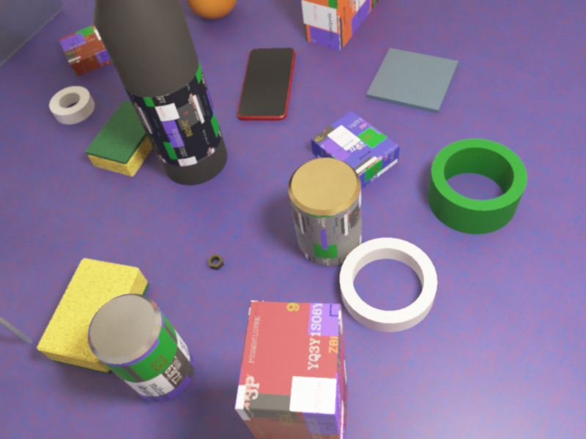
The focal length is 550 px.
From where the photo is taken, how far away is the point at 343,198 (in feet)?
1.786

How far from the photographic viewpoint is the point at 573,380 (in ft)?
1.741

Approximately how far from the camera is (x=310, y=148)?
732mm

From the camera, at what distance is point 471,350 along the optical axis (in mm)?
558

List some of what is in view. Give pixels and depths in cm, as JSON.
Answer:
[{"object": "nut", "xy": [215, 258], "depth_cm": 64.7}, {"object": "sponge", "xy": [121, 143], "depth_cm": 73.0}, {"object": "tile", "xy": [412, 80], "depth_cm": 77.2}]

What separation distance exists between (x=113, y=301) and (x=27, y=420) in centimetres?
18.9

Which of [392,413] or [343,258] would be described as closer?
[392,413]

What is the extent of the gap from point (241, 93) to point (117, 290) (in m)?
0.345

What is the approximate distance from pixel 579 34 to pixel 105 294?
0.737 m

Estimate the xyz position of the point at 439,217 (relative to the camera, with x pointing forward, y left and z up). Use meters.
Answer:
(0.642, -0.171, 0.002)

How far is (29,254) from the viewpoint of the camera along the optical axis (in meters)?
0.684

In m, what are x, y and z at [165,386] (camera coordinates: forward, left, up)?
(0.530, 0.123, -0.161)

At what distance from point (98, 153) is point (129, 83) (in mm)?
174

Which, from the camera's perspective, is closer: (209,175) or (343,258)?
(343,258)

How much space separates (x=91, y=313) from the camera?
58.4cm

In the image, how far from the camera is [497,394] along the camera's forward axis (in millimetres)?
531

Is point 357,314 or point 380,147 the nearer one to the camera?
point 357,314

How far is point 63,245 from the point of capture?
2.251 ft
